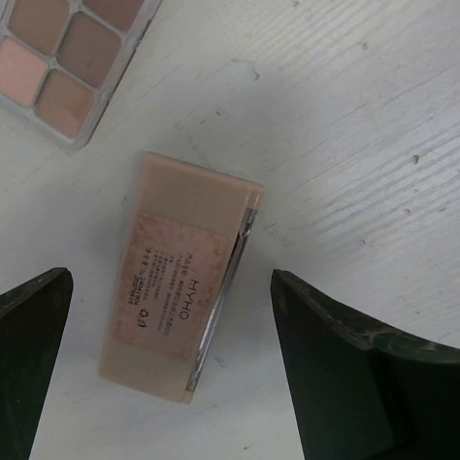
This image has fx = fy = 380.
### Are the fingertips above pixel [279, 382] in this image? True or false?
true

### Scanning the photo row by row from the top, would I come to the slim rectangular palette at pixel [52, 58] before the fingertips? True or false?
true

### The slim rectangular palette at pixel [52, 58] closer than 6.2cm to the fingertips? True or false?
false

